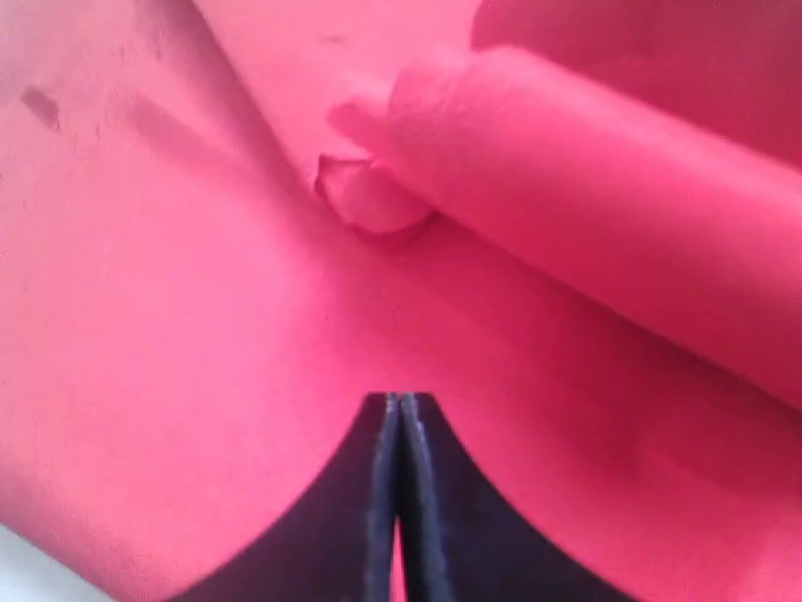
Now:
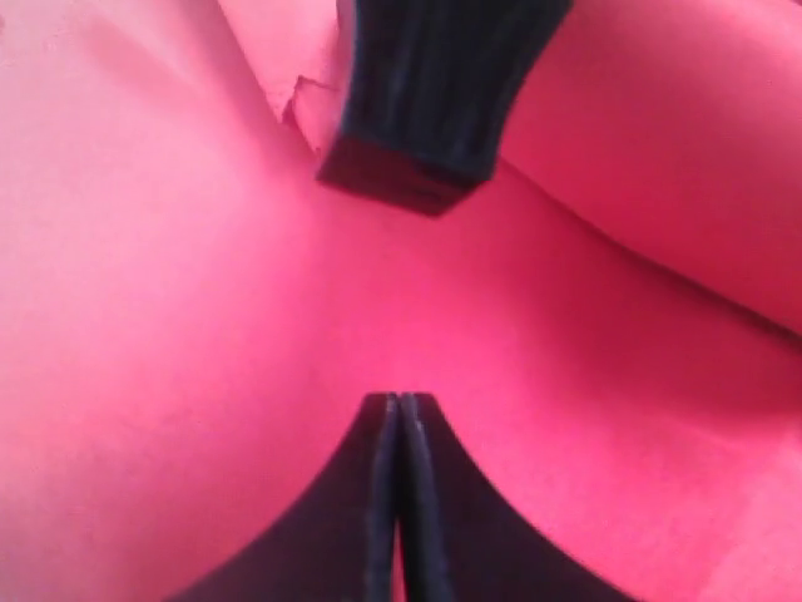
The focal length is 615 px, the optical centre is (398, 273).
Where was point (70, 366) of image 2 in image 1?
[170, 434]
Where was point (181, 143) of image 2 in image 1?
[233, 219]
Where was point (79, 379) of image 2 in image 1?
[179, 445]
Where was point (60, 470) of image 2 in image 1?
[176, 525]
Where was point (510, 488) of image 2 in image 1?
[550, 529]
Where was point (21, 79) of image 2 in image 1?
[83, 163]
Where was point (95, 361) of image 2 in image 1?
[190, 429]
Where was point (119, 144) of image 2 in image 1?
[179, 223]
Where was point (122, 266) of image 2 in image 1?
[199, 340]
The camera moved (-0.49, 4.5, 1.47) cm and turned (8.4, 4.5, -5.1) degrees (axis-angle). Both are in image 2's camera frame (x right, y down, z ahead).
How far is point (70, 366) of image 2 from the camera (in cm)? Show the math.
In image 1: (170, 434)
Lens distortion: small
Without the rotation = (170, 434) rotated by (-8.4, -4.5, 5.1) degrees = (81, 517)
Parallax in y = 517 − 366 = 151 px
Pixels from centre = 517 − 273 = 244 px
Depth = (focal length × move down − pixels from centre × move ahead) / parallax = (615 × 4.5 − 244 × 1.47) / 151 = (2767.5 − 358.68) / 151 = 2408.82 / 151 = 16.0 cm
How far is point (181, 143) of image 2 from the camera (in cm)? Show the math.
In image 1: (233, 219)
Lens distortion: small
Without the rotation = (233, 219) rotated by (-8.4, -4.5, 5.1) degrees = (182, 292)
Parallax in y = 292 − 143 = 149 px
Pixels from centre = 292 − 273 = 19 px
Depth = (focal length × move down − pixels from centre × move ahead) / parallax = (615 × 4.5 − 19 × 1.47) / 149 = (2767.5 − 27.93) / 149 = 2739.57 / 149 = 18.4 cm
